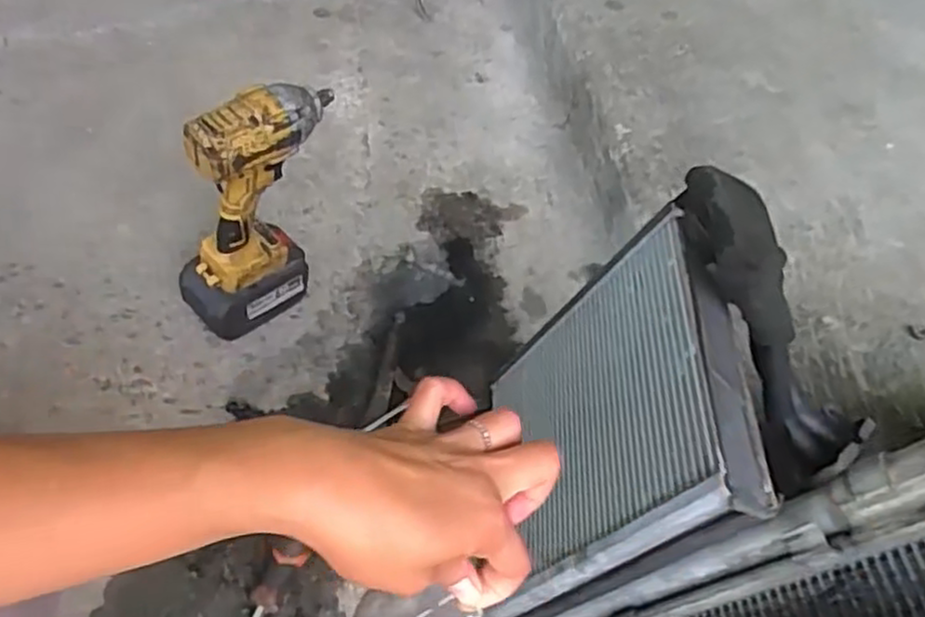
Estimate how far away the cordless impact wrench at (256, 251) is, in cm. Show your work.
Opposite edges: (266, 84), (231, 342)
Physical span across the view ≈ 25.6 cm
Apparent span = sqrt((266 - 231)^2 + (342 - 84)^2) = 260 px
Focal length ≈ 730 px
Distance = focal length * physical span / apparent span = 730 * 25.6 / 260 = 71.9 cm
